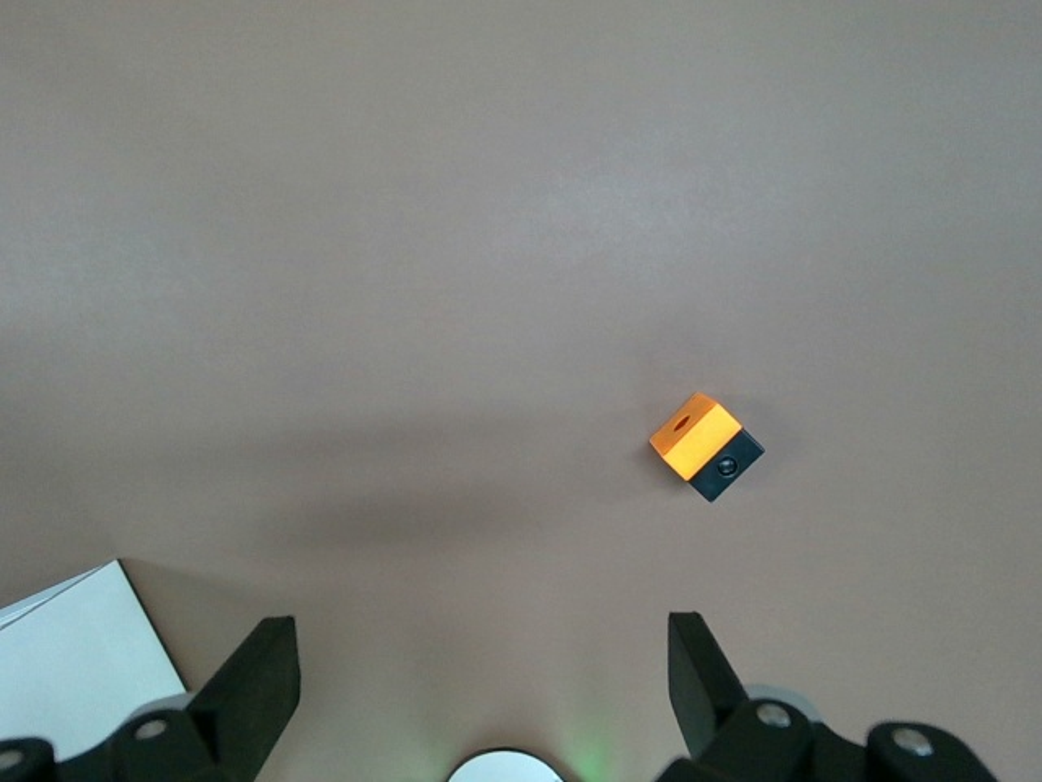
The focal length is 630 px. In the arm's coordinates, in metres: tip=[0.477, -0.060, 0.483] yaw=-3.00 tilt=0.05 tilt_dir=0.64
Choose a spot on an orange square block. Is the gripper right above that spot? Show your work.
Orange square block: pixel (699, 437)
Going straight down, the gripper lands at: (529, 386)
Gap right in the image ≈ 0.156 m
Gap up in the image ≈ -0.039 m
Image right, in the arm's axes = (cos(yaw), sin(yaw)) = (cos(-3.00), sin(-3.00)) = (-0.990, -0.141)
Image up, in the arm's axes = (-sin(yaw), cos(yaw)) = (0.141, -0.990)
Move = gap right * image right + gap up * image up = 0.156 * (-0.990, -0.141) + (-0.039) * (0.141, -0.990) = (-0.160, 0.017) m
Target = tip + move = (0.477, -0.060) + (-0.160, 0.017) = (0.317, -0.043) m
Length of the move = sqrt((-0.160)^2 + 0.017^2) = 0.161 m
Lined up (within 0.02 m)? 0.161 >= 0.02, so no
